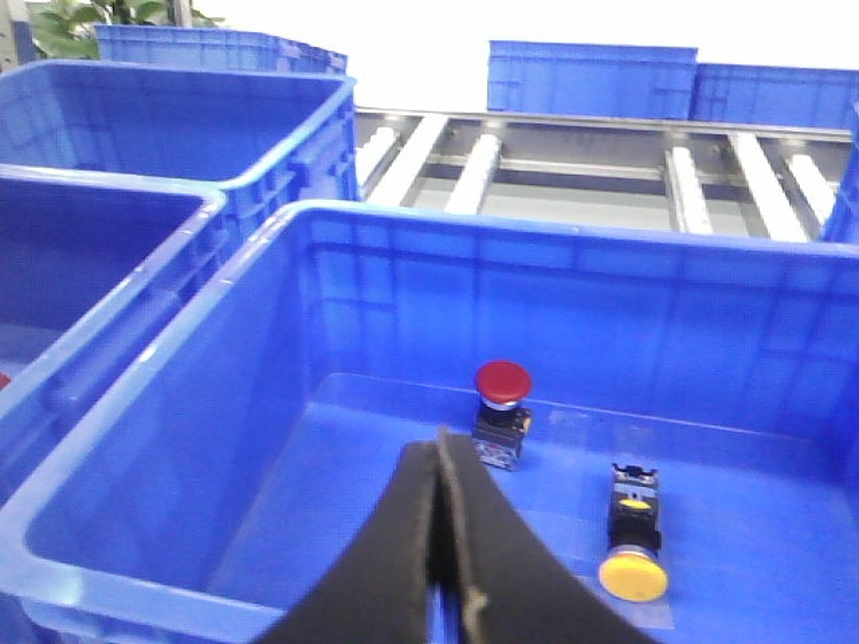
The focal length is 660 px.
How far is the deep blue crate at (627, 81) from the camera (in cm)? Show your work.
Actual size ≈ 34.7 cm
Edge pixels: (489, 76), (691, 84)
Apparent size = √((691 − 489)² + (84 − 76)²) = 202 px
Depth = focal length × actual size ÷ apparent size = 660 × 34.7 ÷ 202 = 113.4 cm
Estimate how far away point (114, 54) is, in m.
1.29
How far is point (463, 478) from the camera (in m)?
0.10
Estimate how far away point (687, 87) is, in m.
1.13
